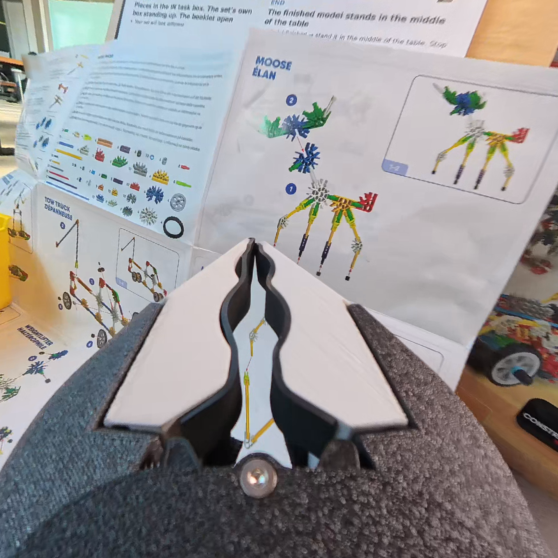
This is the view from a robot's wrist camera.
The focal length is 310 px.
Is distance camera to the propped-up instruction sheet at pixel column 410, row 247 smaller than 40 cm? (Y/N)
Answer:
Y
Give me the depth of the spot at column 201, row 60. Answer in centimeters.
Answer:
21.9 cm
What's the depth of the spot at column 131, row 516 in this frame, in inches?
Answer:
1.8 in
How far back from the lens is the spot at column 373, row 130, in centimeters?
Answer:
18.3 cm
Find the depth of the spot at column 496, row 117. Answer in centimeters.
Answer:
16.8 cm
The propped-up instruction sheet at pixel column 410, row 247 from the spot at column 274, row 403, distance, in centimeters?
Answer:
14.1 cm
